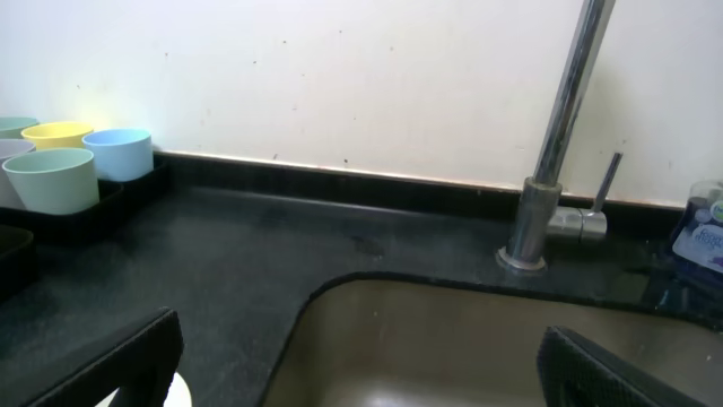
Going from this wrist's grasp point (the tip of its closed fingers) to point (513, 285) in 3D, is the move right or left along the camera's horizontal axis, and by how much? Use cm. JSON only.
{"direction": "right", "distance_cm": 15.0}

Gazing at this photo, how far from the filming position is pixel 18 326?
299 millimetres

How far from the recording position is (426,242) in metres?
0.430

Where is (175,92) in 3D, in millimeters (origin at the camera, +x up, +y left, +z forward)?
(157, 251, 494)

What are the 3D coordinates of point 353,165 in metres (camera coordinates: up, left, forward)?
(0.059, 0.012, 0.503)

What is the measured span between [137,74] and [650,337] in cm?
66.7

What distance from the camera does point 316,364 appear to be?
0.362 meters

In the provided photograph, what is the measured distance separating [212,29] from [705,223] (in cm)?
59.5

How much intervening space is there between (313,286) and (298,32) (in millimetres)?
300

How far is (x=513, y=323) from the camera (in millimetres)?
363

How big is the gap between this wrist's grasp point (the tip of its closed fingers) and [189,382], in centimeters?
22.2

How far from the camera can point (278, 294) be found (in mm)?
344

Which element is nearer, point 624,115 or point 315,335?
point 315,335

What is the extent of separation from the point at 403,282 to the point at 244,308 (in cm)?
15.3

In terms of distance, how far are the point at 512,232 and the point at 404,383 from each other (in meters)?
0.204

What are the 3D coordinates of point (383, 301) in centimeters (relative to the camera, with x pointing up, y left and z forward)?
(-9.3, -2.2, 37.2)

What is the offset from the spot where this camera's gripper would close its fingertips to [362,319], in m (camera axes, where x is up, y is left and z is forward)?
(-0.084, 0.000, 0.279)

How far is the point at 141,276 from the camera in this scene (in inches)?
14.09

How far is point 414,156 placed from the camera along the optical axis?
0.487 m

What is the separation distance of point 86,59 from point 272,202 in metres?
0.317

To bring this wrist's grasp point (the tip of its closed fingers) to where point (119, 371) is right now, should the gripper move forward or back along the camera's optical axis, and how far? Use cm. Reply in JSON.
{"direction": "back", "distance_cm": 2.6}

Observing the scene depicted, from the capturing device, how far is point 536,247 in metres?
0.386

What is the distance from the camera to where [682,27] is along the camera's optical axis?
38.8 cm

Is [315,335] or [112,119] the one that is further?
[112,119]
